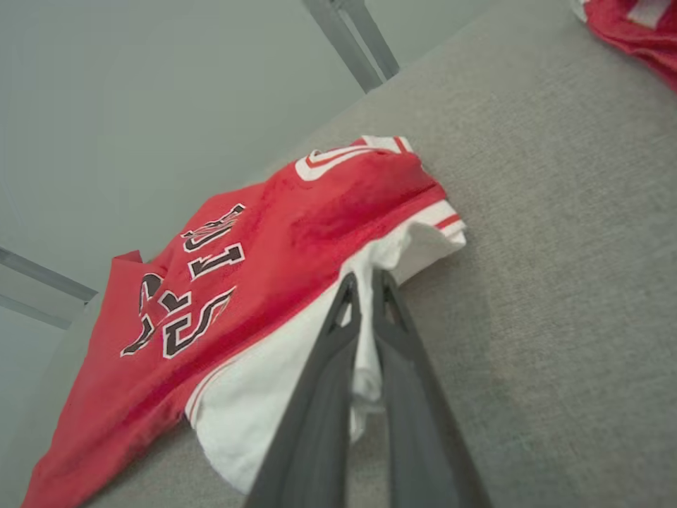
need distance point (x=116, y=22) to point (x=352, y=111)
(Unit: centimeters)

About 48.5 centimeters

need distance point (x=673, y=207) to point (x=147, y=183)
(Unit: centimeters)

About 86.9 centimeters

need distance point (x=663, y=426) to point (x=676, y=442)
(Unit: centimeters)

About 0.5 centimeters

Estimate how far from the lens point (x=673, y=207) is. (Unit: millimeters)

About 122 millimeters

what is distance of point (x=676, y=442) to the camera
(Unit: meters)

About 0.094 meters

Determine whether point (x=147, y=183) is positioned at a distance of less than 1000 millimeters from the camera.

Yes

